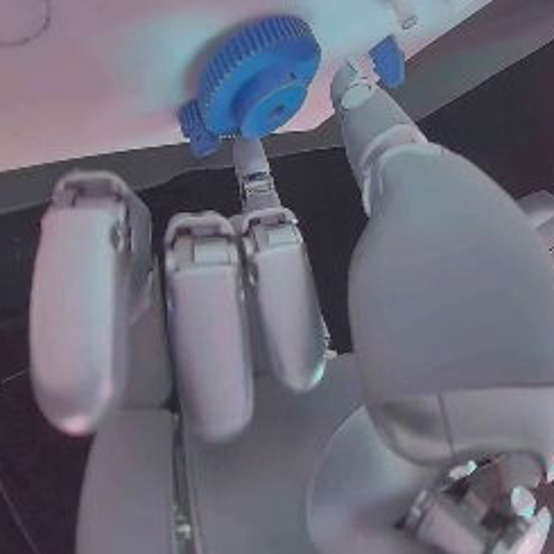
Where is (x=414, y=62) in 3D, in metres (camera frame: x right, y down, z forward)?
(0.120, -0.151, 0.221)

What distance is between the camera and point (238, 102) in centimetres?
12.4

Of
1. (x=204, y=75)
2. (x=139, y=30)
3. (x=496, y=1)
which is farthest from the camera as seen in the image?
(x=496, y=1)

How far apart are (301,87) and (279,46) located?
0.023 metres

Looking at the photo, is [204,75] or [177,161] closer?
[204,75]

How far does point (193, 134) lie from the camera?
0.146 meters

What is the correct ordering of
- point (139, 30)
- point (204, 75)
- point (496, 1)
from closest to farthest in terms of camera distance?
point (139, 30) < point (204, 75) < point (496, 1)

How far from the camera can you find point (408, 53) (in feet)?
0.642

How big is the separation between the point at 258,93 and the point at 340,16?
0.055m

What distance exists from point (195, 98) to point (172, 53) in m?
0.040

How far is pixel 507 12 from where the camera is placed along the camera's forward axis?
16.8 centimetres

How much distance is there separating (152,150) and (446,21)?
0.719ft

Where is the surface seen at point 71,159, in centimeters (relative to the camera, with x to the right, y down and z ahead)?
(-11.5, -4.3, 14.5)

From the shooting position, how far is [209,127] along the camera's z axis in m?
0.135

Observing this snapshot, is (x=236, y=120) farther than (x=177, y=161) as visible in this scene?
No

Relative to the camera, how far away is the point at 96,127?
12.8 cm

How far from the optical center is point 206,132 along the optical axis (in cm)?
14.7

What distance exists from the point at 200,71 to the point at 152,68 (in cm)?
2.3

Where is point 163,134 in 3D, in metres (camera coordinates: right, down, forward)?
(-0.069, -0.063, 0.167)

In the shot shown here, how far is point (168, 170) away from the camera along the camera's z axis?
0.233 m

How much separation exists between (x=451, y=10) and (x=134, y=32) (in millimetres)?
192

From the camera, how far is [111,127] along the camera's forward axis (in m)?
0.135
